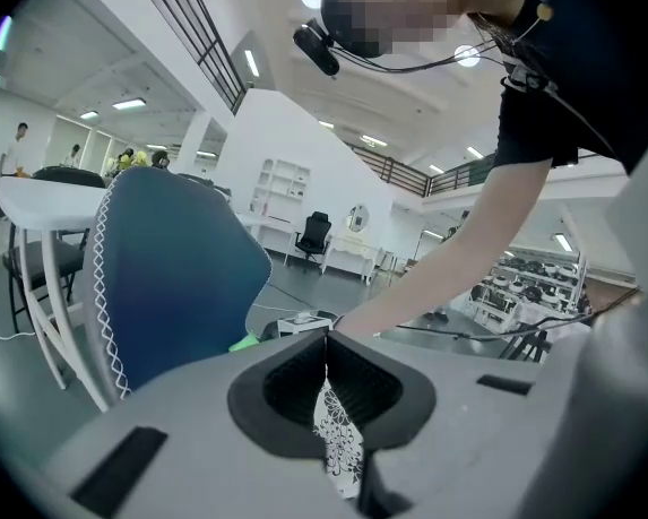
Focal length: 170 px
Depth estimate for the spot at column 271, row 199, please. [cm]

I'd say 310.1 cm.

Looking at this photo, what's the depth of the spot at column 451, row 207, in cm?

Close to 374.1 cm.

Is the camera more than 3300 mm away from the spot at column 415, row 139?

yes

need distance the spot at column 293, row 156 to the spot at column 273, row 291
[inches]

roughly 106.2 in

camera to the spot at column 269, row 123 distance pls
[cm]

About 285.5 cm.

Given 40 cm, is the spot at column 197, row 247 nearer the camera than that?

yes

